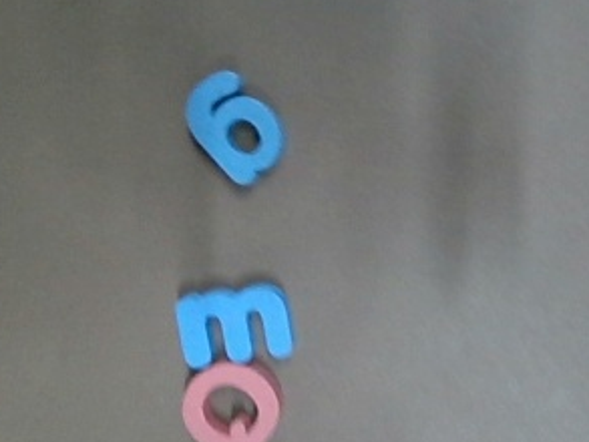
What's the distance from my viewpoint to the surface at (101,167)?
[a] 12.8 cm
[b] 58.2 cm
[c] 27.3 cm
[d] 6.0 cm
c
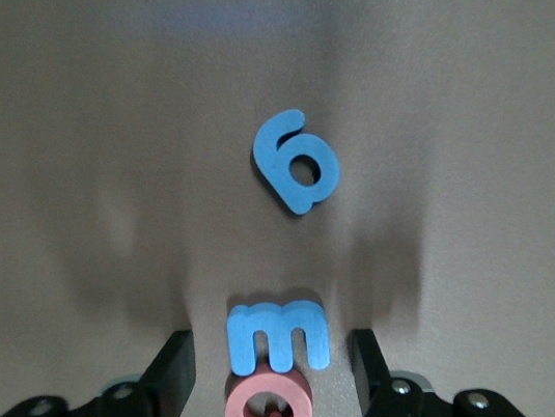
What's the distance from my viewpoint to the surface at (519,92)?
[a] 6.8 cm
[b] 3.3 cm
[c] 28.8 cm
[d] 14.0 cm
d
